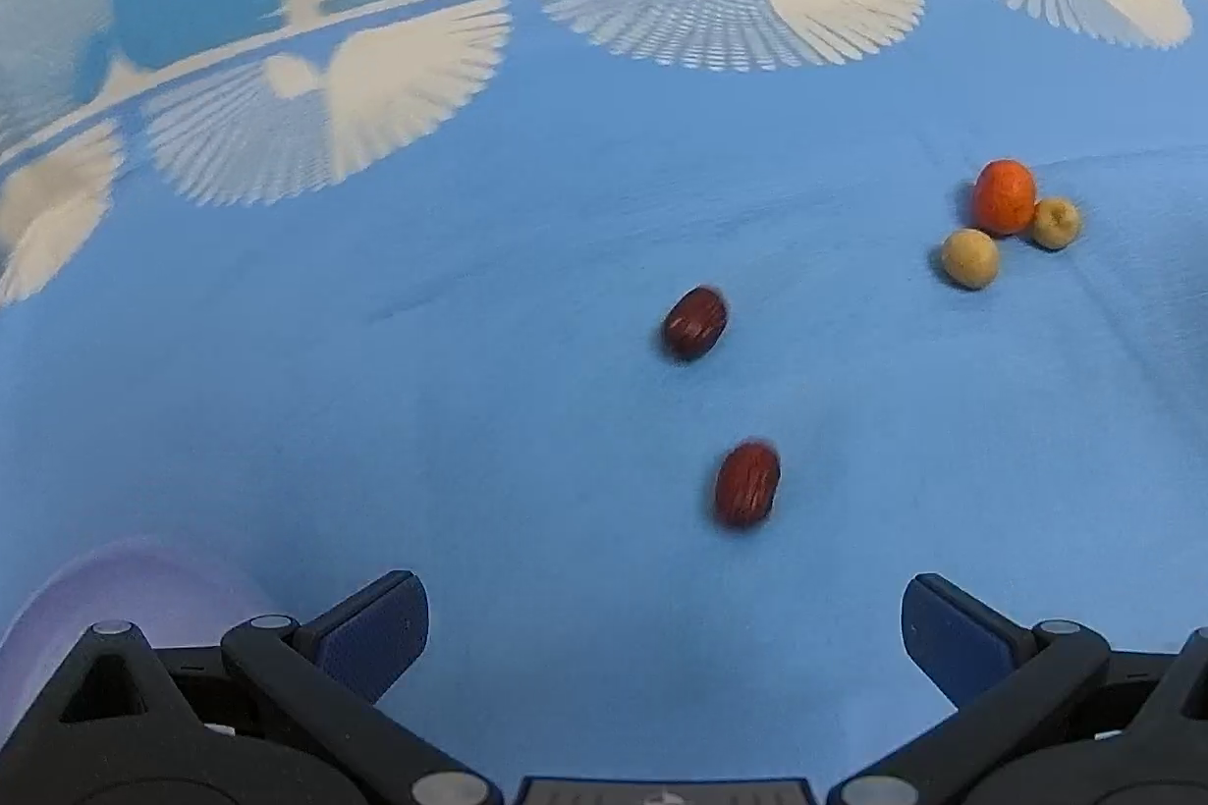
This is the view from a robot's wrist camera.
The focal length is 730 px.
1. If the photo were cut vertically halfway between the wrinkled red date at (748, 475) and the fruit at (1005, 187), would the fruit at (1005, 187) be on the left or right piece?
Right
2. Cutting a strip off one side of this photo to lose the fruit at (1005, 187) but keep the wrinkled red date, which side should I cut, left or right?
Right
